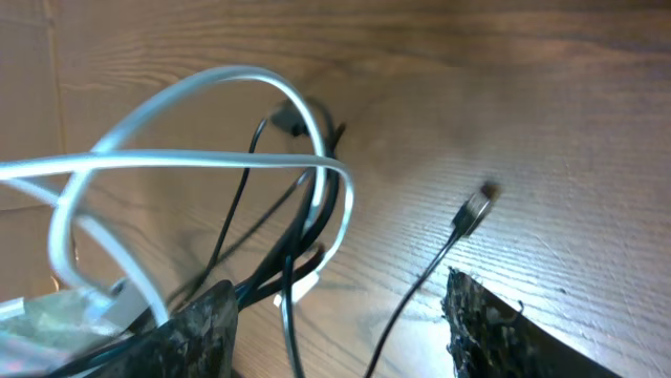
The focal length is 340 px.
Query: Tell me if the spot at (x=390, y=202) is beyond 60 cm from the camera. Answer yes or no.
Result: no
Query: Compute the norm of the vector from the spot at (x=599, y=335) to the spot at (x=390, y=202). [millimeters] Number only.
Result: 154
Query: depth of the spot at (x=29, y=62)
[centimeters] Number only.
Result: 69
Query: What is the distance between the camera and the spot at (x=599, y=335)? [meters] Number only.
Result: 0.20
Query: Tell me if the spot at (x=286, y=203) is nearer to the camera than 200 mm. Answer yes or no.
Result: no
